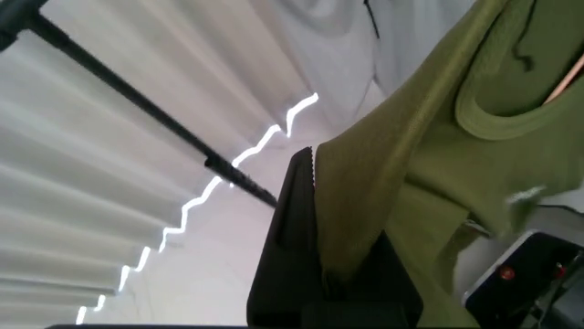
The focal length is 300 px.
[request] i need the depth for point (195, 181)
Answer in a sentence.
[reply] Its depth is about 1.55 m.
[request] Please tell me the depth of point (38, 275) as seen from the camera. Tell me briefly.
[reply] Depth: 1.34 m.
[request] Between point (101, 237) and point (195, 181), what's the distance? Answer in a sentence.
[reply] That's roughly 0.51 m.
[request] How far is point (294, 98) to point (231, 311)? Tell me briefly.
[reply] Somewhere around 1.07 m.
[request] is point (101, 237) behind point (159, 27) depth-wise
[reply] yes
[request] What's the distance from my viewpoint to point (294, 98)? Tell me briefly.
[reply] 1.57 m, roughly.
